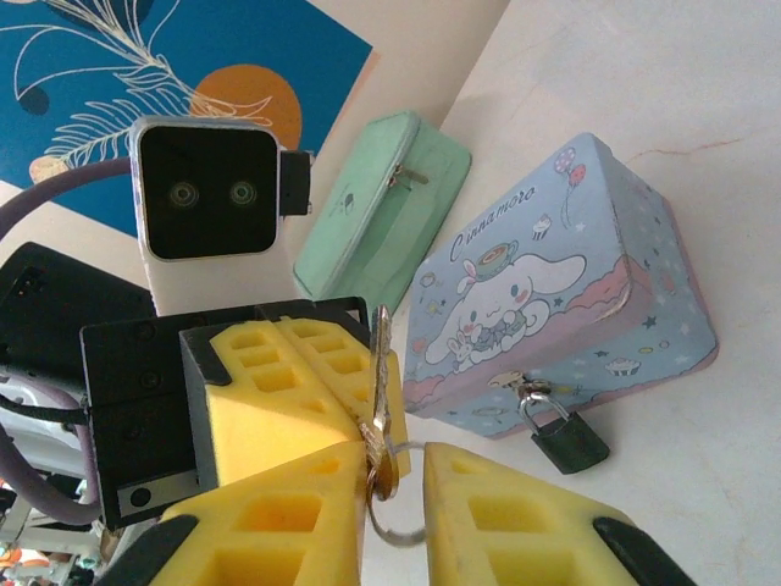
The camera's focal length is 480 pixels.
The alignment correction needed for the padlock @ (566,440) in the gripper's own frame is 9.6 cm to the right and 11.7 cm down.
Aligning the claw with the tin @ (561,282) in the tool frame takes 8.5 cm to the right and 3.1 cm down.
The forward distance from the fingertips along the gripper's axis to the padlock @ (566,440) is 13.1 cm.
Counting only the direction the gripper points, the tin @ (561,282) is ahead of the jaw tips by 15.1 cm.
